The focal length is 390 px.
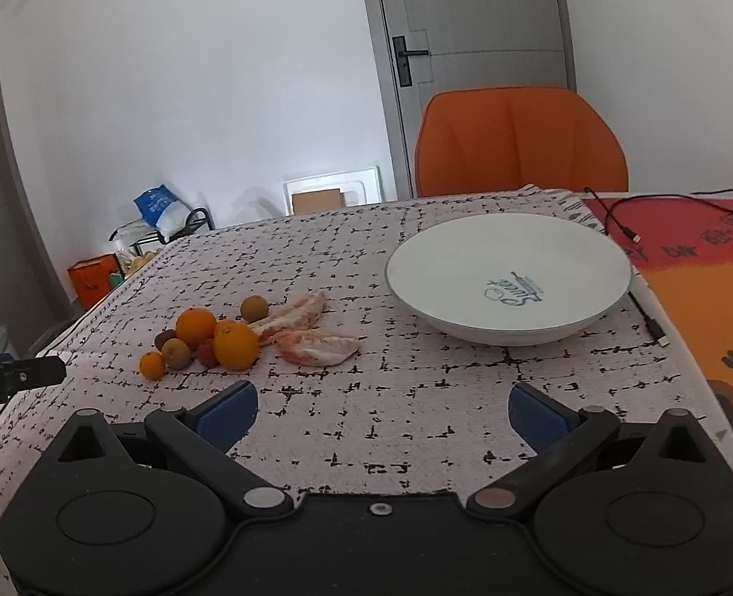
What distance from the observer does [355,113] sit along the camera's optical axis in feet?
5.348

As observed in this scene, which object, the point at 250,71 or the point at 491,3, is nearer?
the point at 491,3

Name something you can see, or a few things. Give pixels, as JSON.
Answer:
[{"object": "white bowl", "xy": [474, 324]}]

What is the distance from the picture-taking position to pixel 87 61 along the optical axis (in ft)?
5.032

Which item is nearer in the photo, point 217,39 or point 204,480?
point 204,480

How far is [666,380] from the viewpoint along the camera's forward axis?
7.89 inches

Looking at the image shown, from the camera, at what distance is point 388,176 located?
1766mm

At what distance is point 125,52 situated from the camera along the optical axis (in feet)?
4.986

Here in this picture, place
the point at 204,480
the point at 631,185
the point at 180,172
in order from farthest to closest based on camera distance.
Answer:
1. the point at 180,172
2. the point at 631,185
3. the point at 204,480

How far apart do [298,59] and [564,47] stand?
120.0 cm

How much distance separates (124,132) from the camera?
5.804 ft

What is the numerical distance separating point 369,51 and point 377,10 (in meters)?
0.202

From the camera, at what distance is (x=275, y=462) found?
0.220 meters

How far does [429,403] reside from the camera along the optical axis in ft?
0.791

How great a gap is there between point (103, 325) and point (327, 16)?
5.306 feet

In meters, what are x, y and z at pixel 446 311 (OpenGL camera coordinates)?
(0.064, -0.011, -0.311)

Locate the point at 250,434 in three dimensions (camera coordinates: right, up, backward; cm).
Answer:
(-7.7, -9.0, -24.3)

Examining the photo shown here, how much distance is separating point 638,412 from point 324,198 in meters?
1.751
